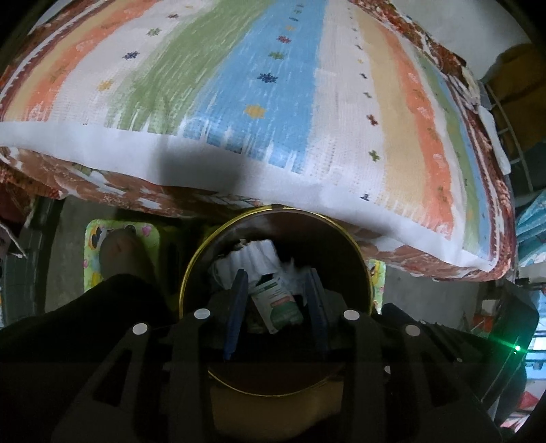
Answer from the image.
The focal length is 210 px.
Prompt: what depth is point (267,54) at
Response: About 20.8 cm

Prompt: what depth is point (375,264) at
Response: About 58.6 cm

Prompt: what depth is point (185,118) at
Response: About 16.2 cm

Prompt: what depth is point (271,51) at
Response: About 21.1 cm

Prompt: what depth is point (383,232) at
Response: About 26.5 cm

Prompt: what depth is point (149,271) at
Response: About 38.0 cm

